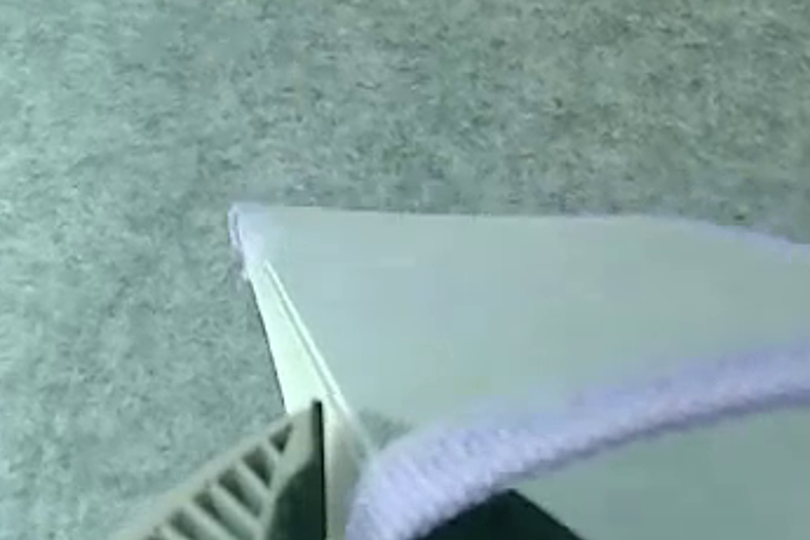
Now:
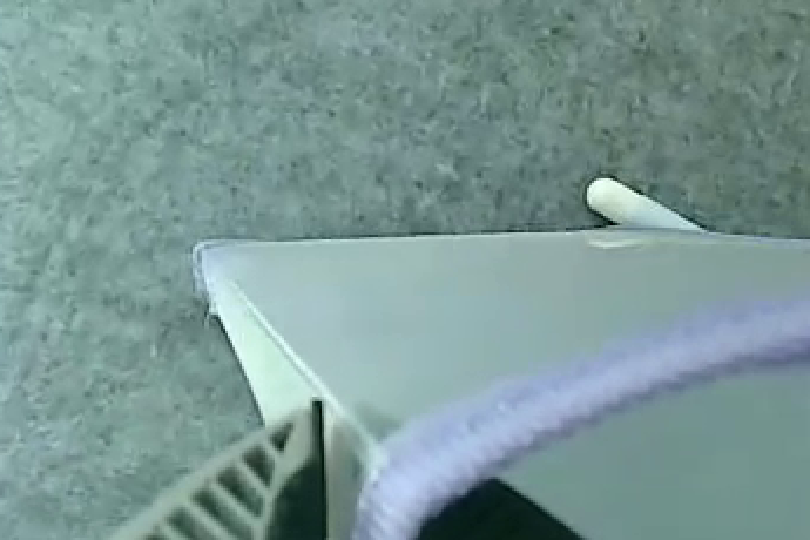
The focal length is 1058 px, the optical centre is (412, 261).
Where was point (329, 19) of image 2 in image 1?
[262, 168]
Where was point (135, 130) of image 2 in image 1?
[99, 314]
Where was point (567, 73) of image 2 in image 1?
[500, 154]
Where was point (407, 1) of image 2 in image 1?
[331, 133]
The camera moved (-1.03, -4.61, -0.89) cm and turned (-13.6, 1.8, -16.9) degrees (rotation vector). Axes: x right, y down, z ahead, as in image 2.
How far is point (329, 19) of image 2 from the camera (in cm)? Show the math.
Same point in image 1: (262, 168)
Lens distortion: small
With the camera's turn undone = (262, 168) rotated by (13.6, -1.8, 16.9) degrees = (293, -141)
Disparity in y = -141 - 19 = -160 px
Pixels from centre = -141 - 261 = -402 px
Depth = (focal length * move down - pixels from centre * move ahead) / disparity = (1058 * (-4.61) - (-402) * (-0.89)) / (-160) = (-4877.38 - 357.78) / (-160) = -5235.16 / (-160) = 32.7 cm
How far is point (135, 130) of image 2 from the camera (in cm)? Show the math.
Same point in image 1: (99, 314)
Lens distortion: small
With the camera's turn undone = (99, 314) rotated by (13.6, -1.8, 16.9) degrees = (90, -40)
Disparity in y = -40 - 130 = -170 px
Pixels from centre = -40 - 261 = -301 px
Depth = (focal length * move down - pixels from centre * move ahead) / disparity = (1058 * (-4.61) - (-301) * (-0.89)) / (-170) = (-4877.38 - 267.89) / (-170) = -5145.27 / (-170) = 30.3 cm
